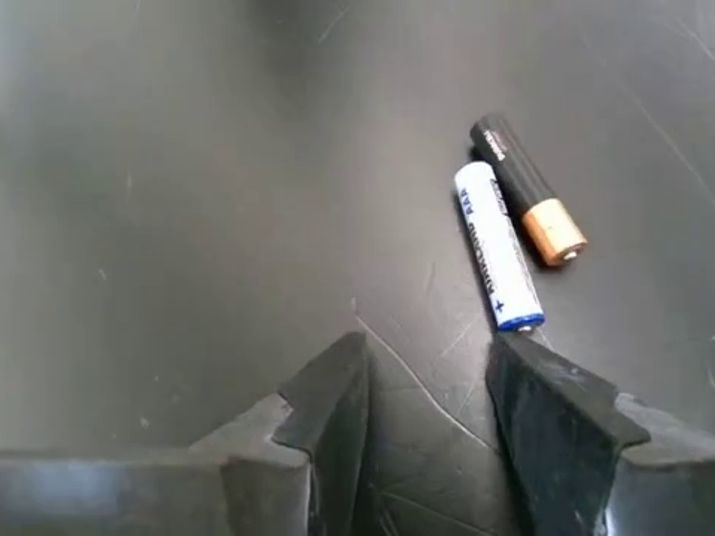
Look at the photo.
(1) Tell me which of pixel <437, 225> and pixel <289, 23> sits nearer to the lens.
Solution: pixel <437, 225>
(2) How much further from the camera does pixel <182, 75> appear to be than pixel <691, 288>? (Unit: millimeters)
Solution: 39 millimetres
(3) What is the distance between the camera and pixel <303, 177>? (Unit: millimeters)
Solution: 124 millimetres
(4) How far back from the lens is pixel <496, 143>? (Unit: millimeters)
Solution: 114 millimetres
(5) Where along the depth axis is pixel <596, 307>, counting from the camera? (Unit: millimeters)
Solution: 103 millimetres
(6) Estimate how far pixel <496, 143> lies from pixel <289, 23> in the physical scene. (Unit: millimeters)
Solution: 75 millimetres
